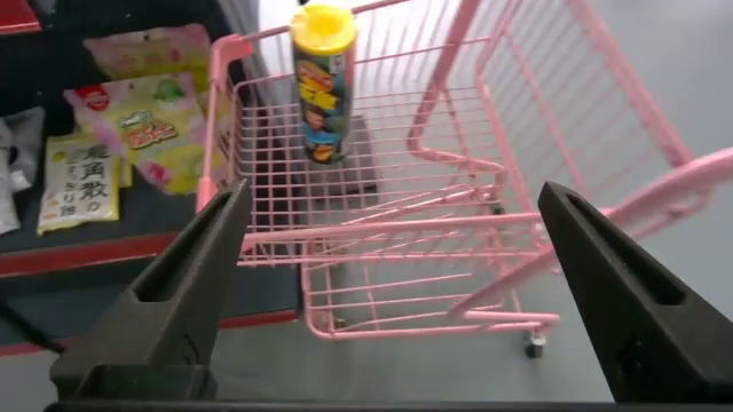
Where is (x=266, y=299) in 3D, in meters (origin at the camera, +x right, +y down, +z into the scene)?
(-0.246, 0.227, 0.942)

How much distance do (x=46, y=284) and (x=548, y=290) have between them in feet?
4.429

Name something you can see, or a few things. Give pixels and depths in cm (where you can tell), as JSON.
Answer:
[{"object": "can", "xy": [321, 85], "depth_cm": 42.4}, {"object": "cart", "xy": [481, 160]}]

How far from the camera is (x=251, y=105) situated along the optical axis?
1.994 ft

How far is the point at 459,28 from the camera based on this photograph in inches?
22.48

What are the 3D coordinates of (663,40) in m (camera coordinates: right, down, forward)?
(1.194, -0.674, 1.502)

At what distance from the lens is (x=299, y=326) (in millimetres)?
1026

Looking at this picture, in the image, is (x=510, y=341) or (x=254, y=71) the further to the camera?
(x=510, y=341)

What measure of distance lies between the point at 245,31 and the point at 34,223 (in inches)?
18.76

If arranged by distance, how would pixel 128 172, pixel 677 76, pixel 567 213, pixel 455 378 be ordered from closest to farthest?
1. pixel 567 213
2. pixel 128 172
3. pixel 455 378
4. pixel 677 76

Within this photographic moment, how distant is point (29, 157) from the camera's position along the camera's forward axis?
67.9 centimetres

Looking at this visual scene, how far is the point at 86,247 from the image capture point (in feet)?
2.037

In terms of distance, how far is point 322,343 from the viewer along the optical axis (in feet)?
3.295

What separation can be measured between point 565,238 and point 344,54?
1.087 ft

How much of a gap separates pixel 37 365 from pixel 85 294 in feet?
0.776

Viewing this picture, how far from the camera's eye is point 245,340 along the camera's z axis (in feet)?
3.347

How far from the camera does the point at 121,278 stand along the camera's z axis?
0.996 metres

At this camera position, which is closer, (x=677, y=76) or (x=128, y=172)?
(x=128, y=172)
